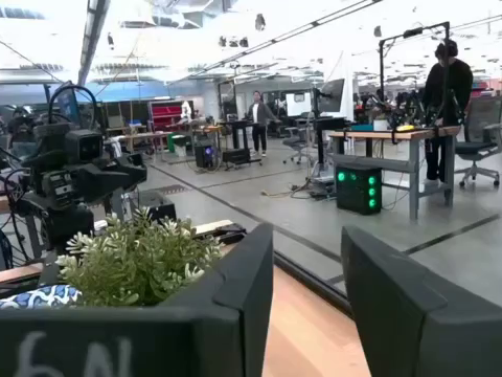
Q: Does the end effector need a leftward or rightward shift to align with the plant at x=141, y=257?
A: Left
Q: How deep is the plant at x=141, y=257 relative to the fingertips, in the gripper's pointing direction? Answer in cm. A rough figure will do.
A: 15 cm
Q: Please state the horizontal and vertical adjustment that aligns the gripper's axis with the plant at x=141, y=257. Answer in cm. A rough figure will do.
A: 12 cm left, then 10 cm down
